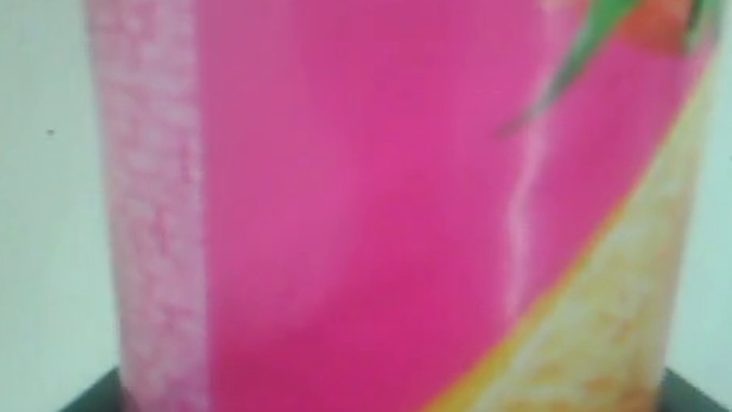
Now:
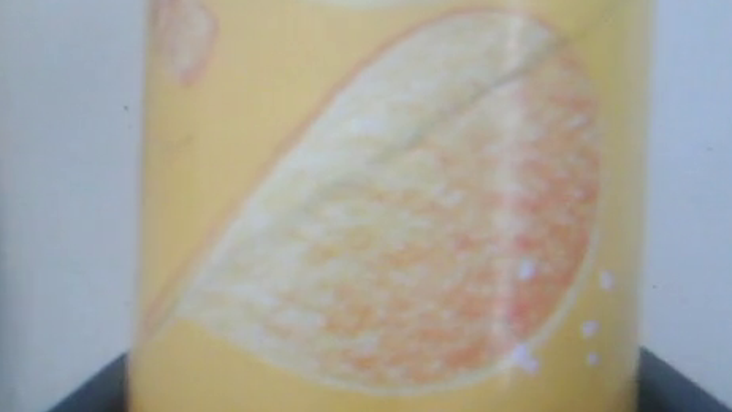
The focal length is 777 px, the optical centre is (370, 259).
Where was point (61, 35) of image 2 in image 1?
out of view
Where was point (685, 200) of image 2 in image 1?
out of view
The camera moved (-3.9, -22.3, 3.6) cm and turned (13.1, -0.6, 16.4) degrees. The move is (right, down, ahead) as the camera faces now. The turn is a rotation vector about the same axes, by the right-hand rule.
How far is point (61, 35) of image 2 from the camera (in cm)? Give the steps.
Match in image 1: out of view, so can't triangulate
Estimated depth ~ 21.6 cm
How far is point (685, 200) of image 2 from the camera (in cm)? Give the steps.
Match in image 1: out of view, so can't triangulate
Estimated depth ~ 19.0 cm
